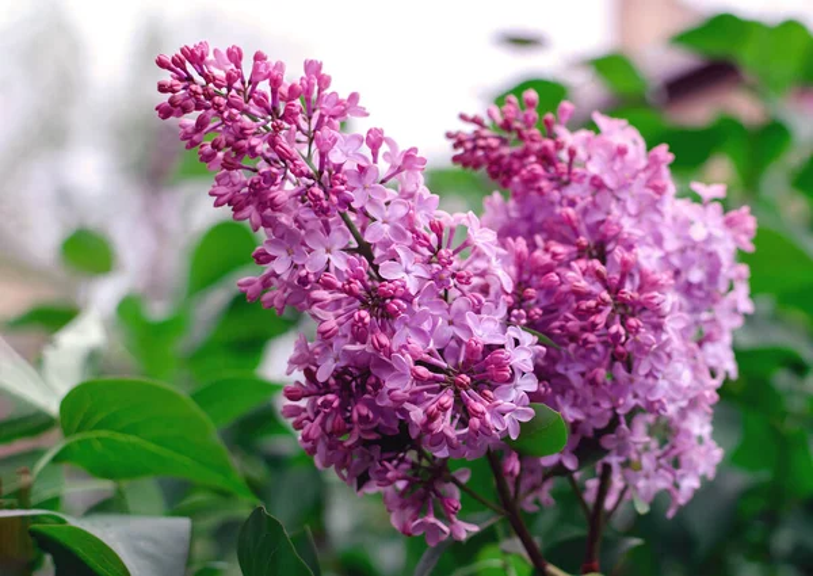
(1) From this vantage point, how far off is the green leaf near (141,435)?
1. 24 inches
2. 14 inches
Solution: 2
